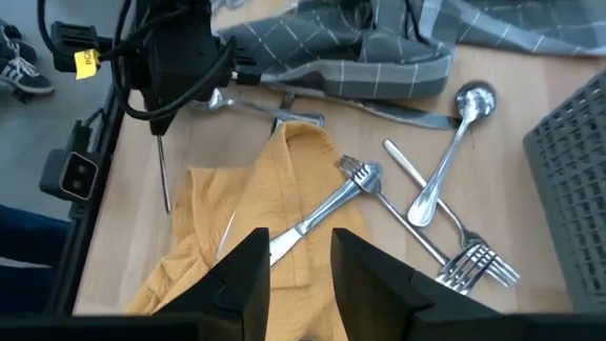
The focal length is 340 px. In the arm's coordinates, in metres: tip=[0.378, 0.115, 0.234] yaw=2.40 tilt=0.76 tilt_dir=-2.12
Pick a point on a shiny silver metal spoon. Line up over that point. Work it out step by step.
Shiny silver metal spoon: pixel (219, 104)
Going straight down, the gripper lands at: (323, 295)
Offset right in the image ~ -0.111 m
Offset up in the image ~ 0.219 m
Image right, in the arm's axes = (cos(yaw), sin(yaw)) = (cos(2.40), sin(2.40)) = (-0.737, 0.675)
Image up, in the arm's axes = (-sin(yaw), cos(yaw)) = (-0.675, -0.737)
Move = offset right * image right + offset up * image up = -0.111 * (-0.737, 0.675) + 0.219 * (-0.675, -0.737) = (-0.066, -0.236) m
New position = tip + move = (0.378, 0.115) + (-0.066, -0.236) = (0.312, -0.121) m
Distance to move = sqrt((-0.066)**2 + (-0.236)**2) = 0.245 m
Lined up before moving (within 0.02 m)? 0.245 >= 0.02, so no
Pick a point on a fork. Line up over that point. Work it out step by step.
Fork: pixel (471, 240)
Going straight down, the gripper lands at: (323, 295)
Offset right in the image ~ 0.139 m
Offset up in the image ~ 0.049 m
Image right, in the arm's axes = (cos(yaw), sin(yaw)) = (cos(2.40), sin(2.40)) = (-0.737, 0.675)
Image up, in the arm's axes = (-sin(yaw), cos(yaw)) = (-0.675, -0.737)
Move = offset right * image right + offset up * image up = 0.139 * (-0.737, 0.675) + 0.049 * (-0.675, -0.737) = (-0.136, 0.058) m
New position = tip + move = (0.378, 0.115) + (-0.136, 0.058) = (0.242, 0.173) m
Distance to move = sqrt((-0.136)**2 + 0.058**2) = 0.148 m
Lined up before moving (within 0.02 m)? 0.148 >= 0.02, so no
